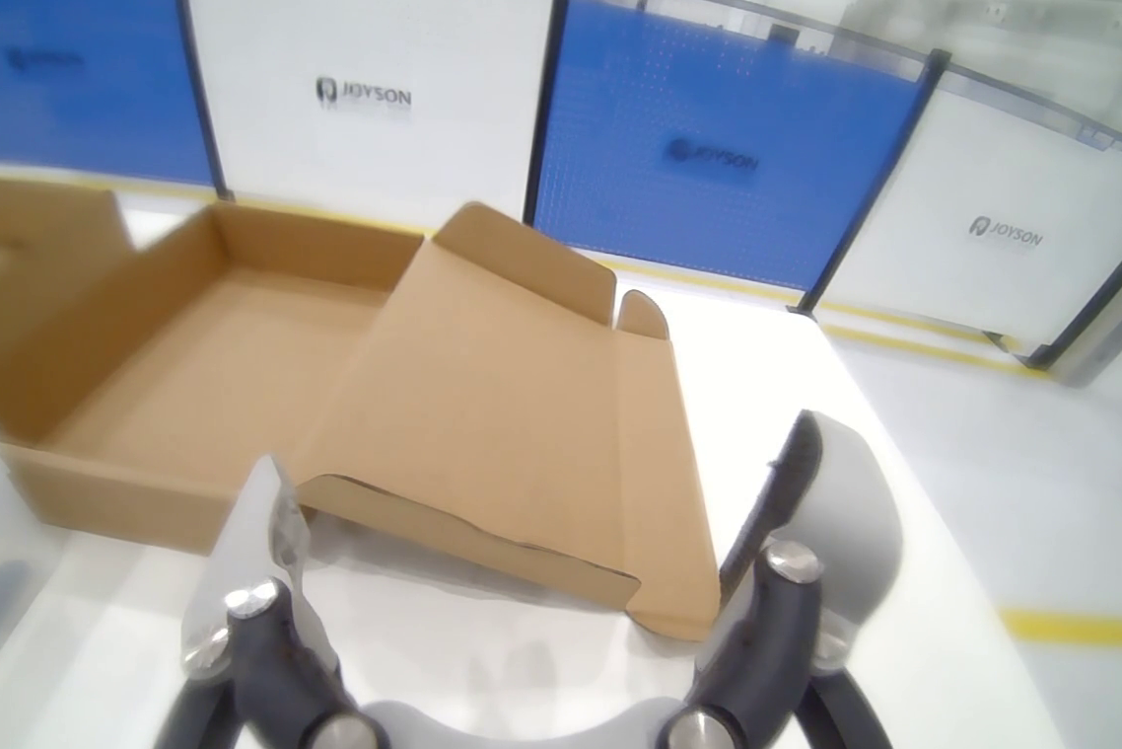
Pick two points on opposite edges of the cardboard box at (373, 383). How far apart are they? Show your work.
Real size ≈ 48.6 cm
Edges: (42, 325), (689, 440)
Size in pixels = √((689 - 42)² + (440 - 325)²) = 657 px
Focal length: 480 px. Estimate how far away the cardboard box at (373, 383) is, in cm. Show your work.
Distance from the camera = focal length × real size / size in pixels = 480 × 48.6 / 657 = 35.5 cm
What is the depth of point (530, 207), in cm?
218.4
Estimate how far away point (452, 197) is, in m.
2.191
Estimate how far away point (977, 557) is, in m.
1.536
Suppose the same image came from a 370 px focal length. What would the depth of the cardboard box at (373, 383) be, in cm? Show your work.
Distance from the camera = focal length × real size / size in pixels = 370 × 48.6 / 657 = 27.4 cm
